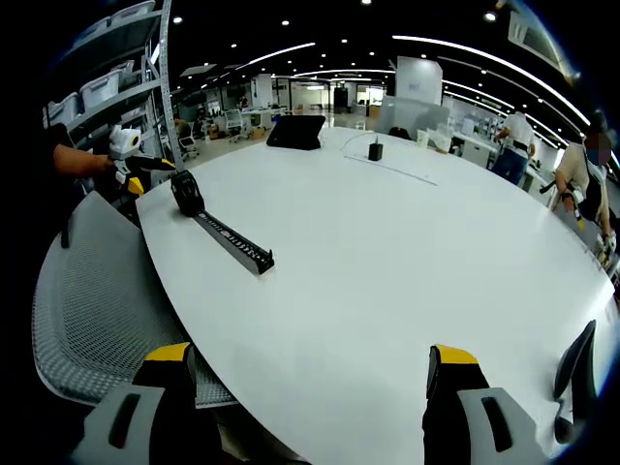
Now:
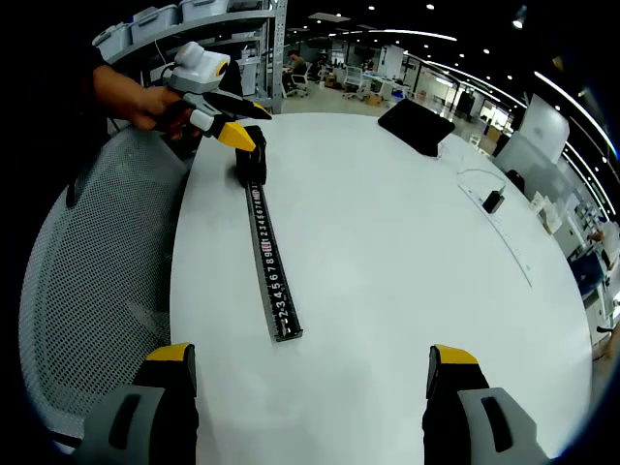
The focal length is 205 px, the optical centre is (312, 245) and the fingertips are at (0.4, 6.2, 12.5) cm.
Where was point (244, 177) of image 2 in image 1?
[188, 211]
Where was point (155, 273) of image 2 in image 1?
[149, 288]
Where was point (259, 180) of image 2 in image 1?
[200, 208]
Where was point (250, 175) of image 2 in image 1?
[192, 208]
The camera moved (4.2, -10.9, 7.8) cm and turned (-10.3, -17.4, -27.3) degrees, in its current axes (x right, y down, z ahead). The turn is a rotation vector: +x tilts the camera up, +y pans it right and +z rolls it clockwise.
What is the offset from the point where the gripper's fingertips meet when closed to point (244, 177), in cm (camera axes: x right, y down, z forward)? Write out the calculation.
Same point in image 1: (188, 211)
Lens distortion: too large to triangulate
Depth ≈ 29.6 cm
Right of the camera ≈ -10.6 cm
Down from the camera ≈ -10.6 cm
From the fingertips = (right, down, depth) − fingertips = (-10.6, -10.6, 29.6) − (0.4, 6.2, 12.5) = (-11.0, -16.8, 17.1) cm
Between the fingers? no
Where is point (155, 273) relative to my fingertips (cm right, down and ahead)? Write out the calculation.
Same point in image 1: (149, 288)
Lens distortion: too large to triangulate
Depth ≈ 20.4 cm
Right of the camera ≈ -20.0 cm
Down from the camera ≈ 3.6 cm
From the fingertips = (right, down, depth) − fingertips = (-20.0, 3.6, 20.4) − (0.4, 6.2, 12.5) = (-20.4, -2.6, 7.9) cm
Between the fingers? no
